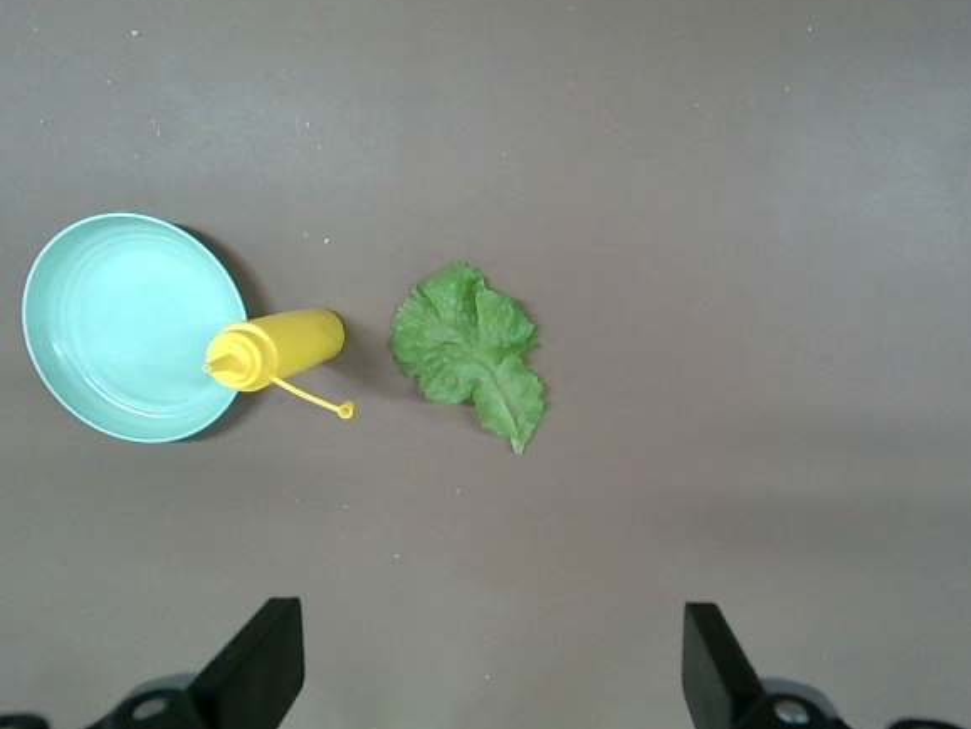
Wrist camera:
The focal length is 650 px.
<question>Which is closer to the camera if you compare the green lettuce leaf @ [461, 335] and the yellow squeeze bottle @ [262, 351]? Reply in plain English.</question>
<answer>Depth-wise, of the green lettuce leaf @ [461, 335] and the yellow squeeze bottle @ [262, 351], the nearer is the yellow squeeze bottle.</answer>
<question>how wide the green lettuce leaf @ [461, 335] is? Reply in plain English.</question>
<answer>A gripper closing on the green lettuce leaf @ [461, 335] needs an opening of about 4.1 inches.</answer>
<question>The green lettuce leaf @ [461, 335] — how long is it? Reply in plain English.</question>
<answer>A ruler laid along the green lettuce leaf @ [461, 335] would read about 5.9 inches.</answer>
